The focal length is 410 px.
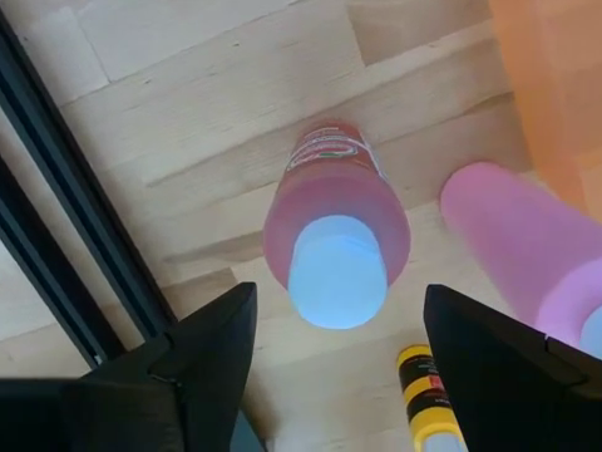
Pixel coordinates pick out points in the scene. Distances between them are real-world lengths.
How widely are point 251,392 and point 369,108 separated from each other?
24.4cm

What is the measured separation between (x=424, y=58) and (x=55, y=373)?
0.374m

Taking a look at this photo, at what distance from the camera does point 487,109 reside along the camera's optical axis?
24.5cm

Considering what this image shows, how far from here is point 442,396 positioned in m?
0.263

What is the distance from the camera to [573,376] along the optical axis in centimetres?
6.0

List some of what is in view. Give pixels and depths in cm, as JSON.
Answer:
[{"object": "dark frame rail", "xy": [63, 187], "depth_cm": 25.8}]

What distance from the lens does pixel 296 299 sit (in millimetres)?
111

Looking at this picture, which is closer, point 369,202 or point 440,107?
point 369,202

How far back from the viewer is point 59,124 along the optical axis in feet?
0.843

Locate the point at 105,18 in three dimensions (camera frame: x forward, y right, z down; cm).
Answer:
(23.7, -11.4, -12.2)

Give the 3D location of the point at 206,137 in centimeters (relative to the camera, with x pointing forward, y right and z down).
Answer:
(26.1, -6.1, -5.7)

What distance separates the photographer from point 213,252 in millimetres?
291

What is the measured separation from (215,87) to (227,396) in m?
0.209

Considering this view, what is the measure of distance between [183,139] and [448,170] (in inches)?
6.74

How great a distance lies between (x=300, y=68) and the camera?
0.793ft

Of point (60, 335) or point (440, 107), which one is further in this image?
point (60, 335)

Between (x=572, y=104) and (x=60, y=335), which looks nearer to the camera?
(x=572, y=104)

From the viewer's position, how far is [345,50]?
0.237 meters
